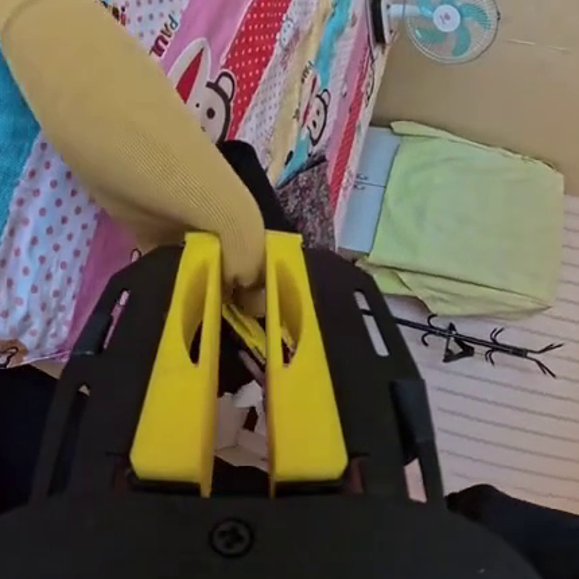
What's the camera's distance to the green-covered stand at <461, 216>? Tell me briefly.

About 202.4 cm from the camera.

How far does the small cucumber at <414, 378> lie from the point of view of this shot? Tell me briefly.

I don't see a small cucumber.

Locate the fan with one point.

<440, 15>

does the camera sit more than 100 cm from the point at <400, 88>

yes

